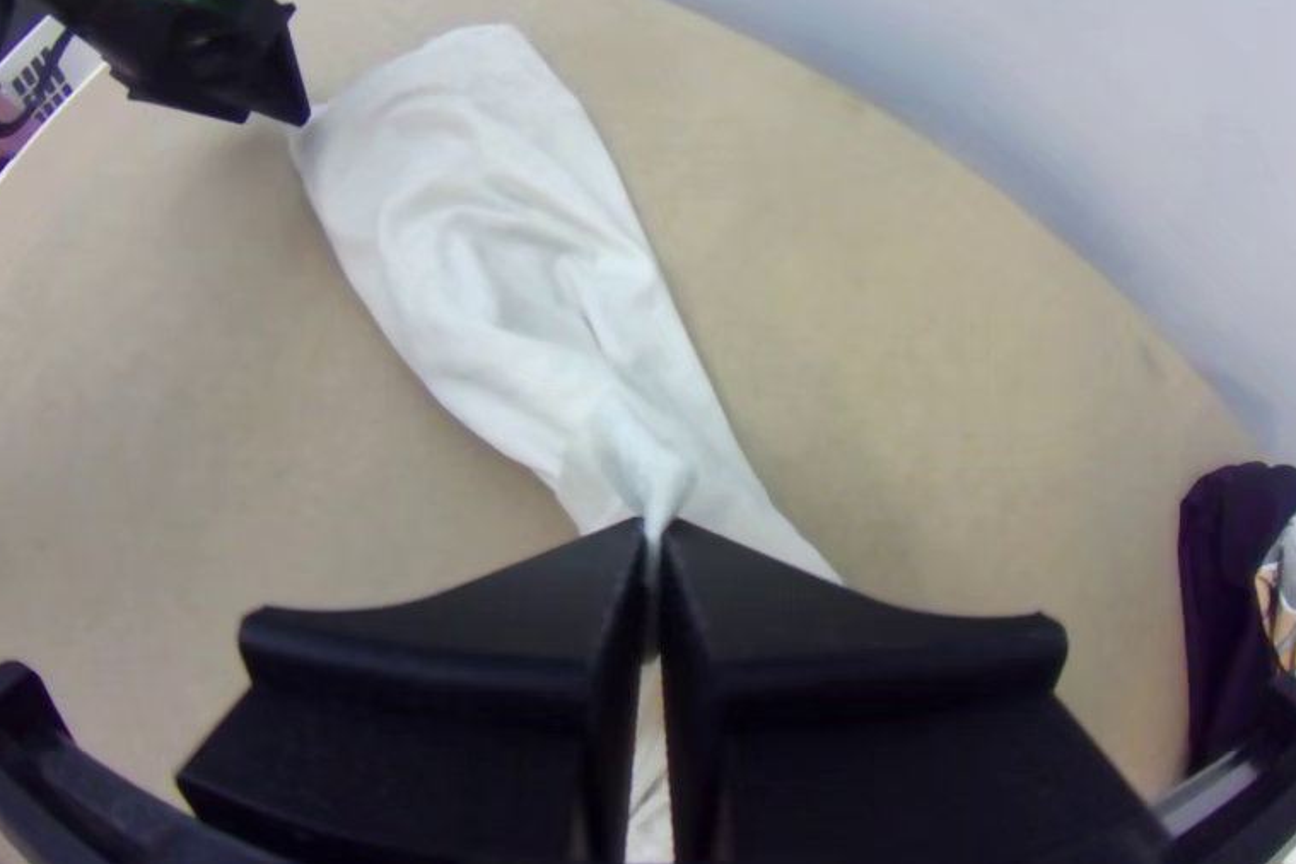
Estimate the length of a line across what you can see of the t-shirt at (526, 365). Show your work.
Real span ≈ 10.8 cm
Edge pixels: (447, 409), (668, 290)
Span in pixels = √((668 − 447)² + (409 − 290)²) = 251 px
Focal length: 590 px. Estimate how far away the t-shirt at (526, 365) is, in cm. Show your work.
Distance = focal length × real span ÷ span in pixels = 590 × 10.8 ÷ 251 = 25.4 cm
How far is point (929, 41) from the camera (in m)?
0.335
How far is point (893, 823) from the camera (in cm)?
2.8
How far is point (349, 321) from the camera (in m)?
0.249
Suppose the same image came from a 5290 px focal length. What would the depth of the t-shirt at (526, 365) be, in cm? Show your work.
Distance = focal length × real span ÷ span in pixels = 5290 × 10.8 ÷ 251 = 227.6 cm
